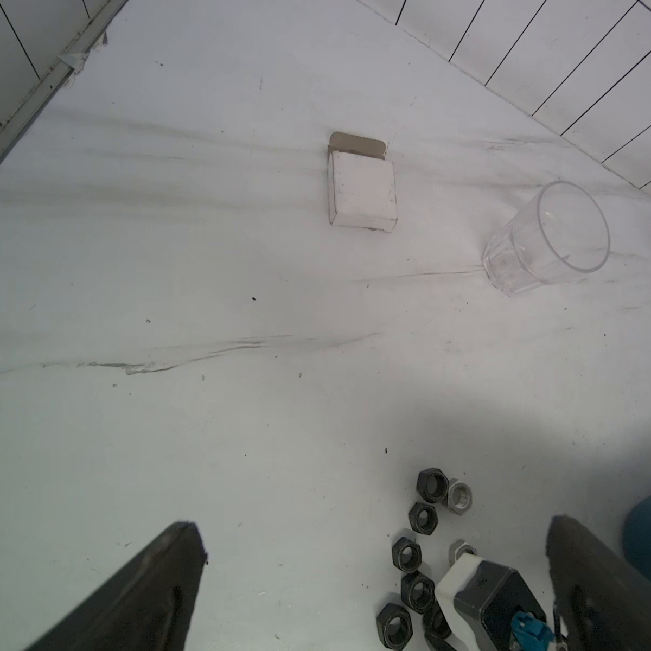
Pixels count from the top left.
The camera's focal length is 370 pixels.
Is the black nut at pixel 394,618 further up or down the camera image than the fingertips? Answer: down
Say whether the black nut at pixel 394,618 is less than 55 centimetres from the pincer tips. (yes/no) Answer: yes
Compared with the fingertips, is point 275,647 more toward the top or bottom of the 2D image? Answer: bottom
